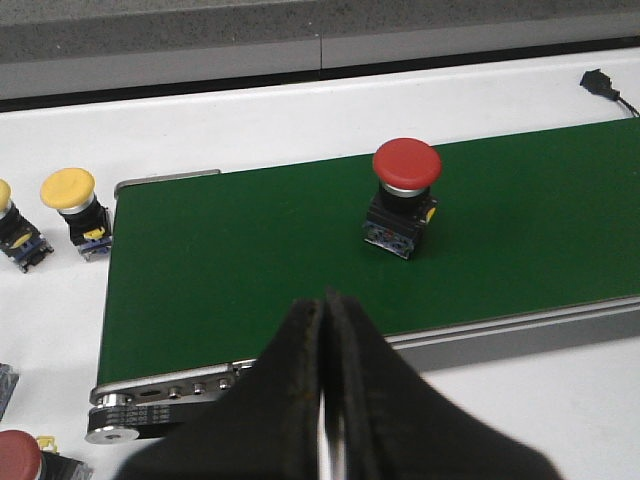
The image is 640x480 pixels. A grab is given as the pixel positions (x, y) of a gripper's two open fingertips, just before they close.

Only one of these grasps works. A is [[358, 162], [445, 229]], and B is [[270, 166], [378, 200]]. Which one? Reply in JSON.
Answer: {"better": "A", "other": "finger_hits_object"}

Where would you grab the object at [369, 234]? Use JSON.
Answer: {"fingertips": [[353, 185], [452, 201]]}

